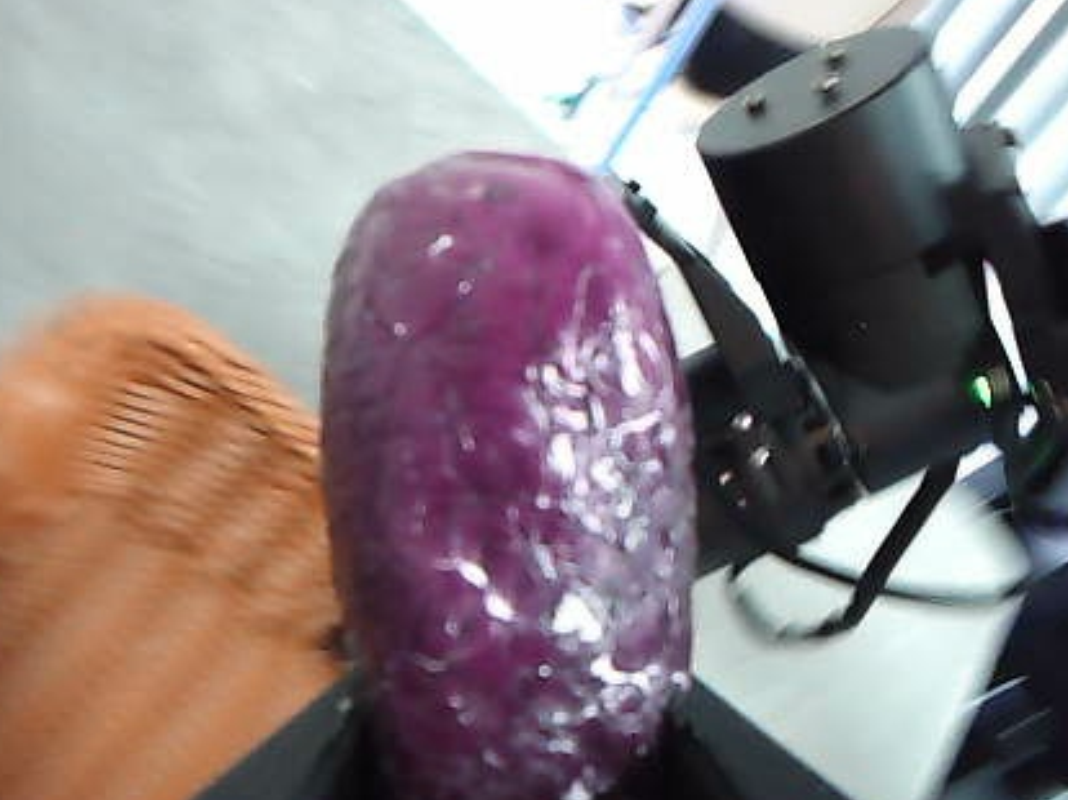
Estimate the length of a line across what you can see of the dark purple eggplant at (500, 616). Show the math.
Real size: about 3.3 cm
Edge pixels: (346, 616), (690, 616)
Size in the image = 690 - 346 = 344 px
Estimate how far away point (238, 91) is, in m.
0.803
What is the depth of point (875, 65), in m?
0.306
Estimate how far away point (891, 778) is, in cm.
67.0
